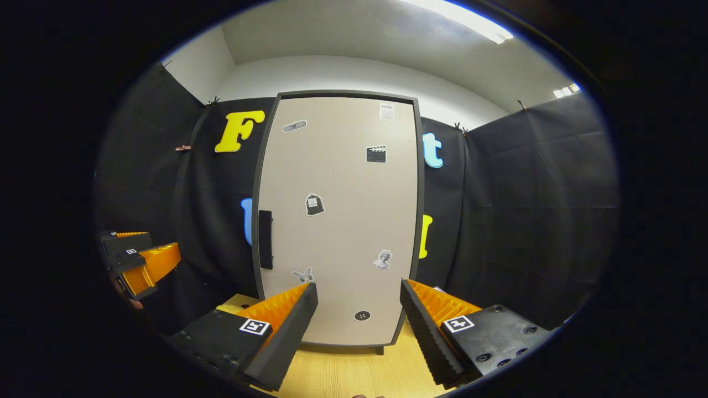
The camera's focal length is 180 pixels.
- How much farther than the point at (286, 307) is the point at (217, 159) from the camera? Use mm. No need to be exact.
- Estimated 659 millimetres.
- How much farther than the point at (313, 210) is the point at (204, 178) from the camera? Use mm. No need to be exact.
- Estimated 352 millimetres.
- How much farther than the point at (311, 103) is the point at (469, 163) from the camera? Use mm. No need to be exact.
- Estimated 484 millimetres.
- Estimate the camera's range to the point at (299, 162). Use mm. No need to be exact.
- Its depth is about 369 millimetres.
